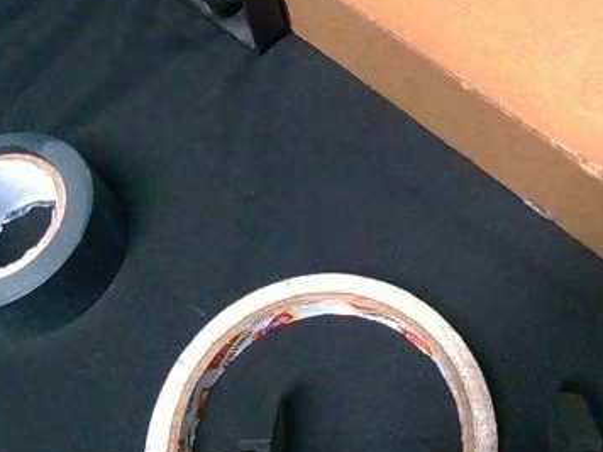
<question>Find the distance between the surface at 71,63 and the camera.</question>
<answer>267 millimeters</answer>
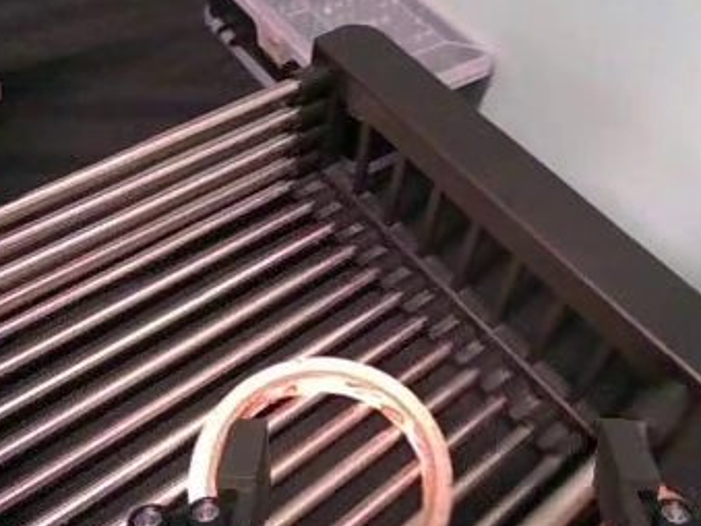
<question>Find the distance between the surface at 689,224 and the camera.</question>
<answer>362 millimeters</answer>
